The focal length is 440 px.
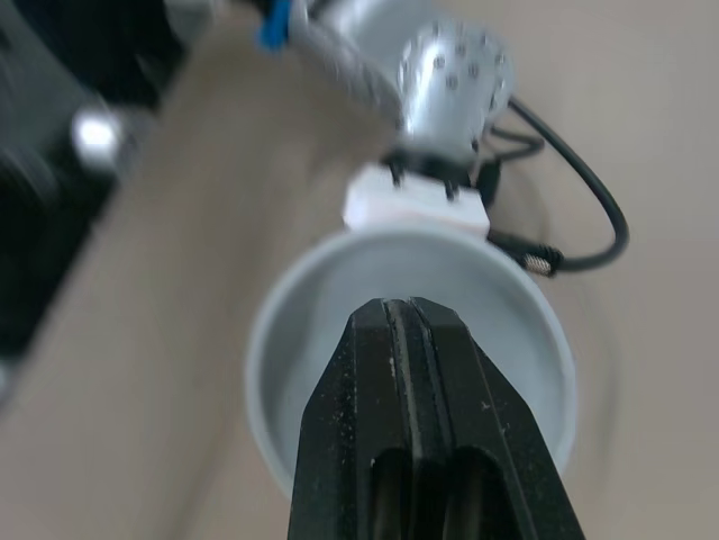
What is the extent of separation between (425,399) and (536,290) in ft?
0.135

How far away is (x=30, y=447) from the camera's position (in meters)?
0.200

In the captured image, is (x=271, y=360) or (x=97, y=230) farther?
(x=97, y=230)

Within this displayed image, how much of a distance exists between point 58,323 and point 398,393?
8.69 inches

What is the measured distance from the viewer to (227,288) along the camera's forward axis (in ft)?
0.771

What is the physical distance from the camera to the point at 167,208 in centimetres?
24.5

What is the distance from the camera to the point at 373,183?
0.146 metres

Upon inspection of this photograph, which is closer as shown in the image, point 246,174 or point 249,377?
point 249,377

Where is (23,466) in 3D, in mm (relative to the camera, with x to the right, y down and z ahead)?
(-152, 88, 197)

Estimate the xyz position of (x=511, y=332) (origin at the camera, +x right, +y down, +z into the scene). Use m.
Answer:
(0.032, 0.013, 0.094)

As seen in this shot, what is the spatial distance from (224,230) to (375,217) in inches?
5.50

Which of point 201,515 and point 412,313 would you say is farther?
point 201,515

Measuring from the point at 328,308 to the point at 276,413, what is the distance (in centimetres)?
2.5

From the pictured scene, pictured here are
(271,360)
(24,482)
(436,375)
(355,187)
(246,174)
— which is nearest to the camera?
(436,375)

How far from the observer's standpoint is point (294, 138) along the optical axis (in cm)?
26.7

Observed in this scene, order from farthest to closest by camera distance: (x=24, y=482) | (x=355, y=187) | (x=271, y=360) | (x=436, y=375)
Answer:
(x=24, y=482) → (x=355, y=187) → (x=271, y=360) → (x=436, y=375)

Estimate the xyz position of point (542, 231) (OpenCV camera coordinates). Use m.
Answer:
(0.113, -0.025, 0.272)

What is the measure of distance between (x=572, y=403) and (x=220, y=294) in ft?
0.617

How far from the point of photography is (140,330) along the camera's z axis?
0.222 m

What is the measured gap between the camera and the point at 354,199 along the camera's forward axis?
0.139m

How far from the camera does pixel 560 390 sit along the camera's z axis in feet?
0.286

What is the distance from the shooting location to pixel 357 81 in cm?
23.4
